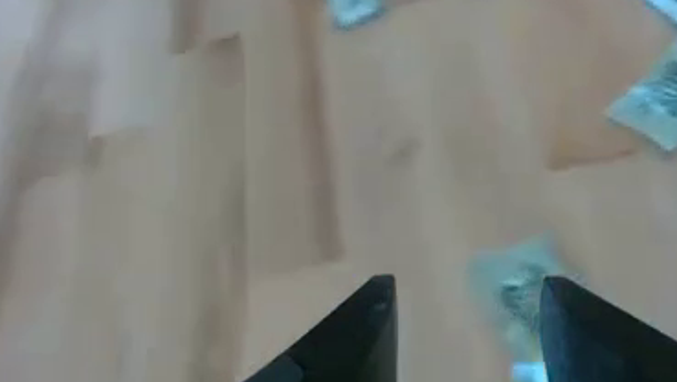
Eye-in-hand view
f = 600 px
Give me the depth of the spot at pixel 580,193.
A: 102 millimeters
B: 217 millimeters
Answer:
B
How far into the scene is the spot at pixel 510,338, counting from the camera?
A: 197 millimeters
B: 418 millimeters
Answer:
A
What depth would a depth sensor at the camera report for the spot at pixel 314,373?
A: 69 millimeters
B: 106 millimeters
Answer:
A
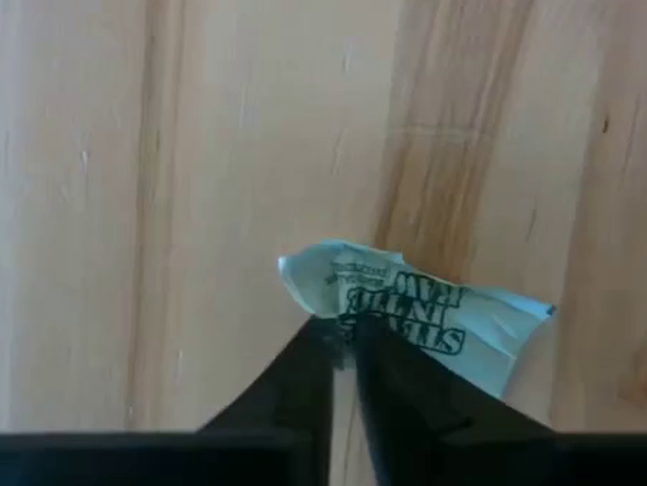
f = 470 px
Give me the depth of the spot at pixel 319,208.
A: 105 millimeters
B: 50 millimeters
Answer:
A
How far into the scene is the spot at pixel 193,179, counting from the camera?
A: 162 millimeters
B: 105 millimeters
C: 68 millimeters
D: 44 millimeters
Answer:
B
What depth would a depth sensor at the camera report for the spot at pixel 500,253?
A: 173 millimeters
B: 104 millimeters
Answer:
B
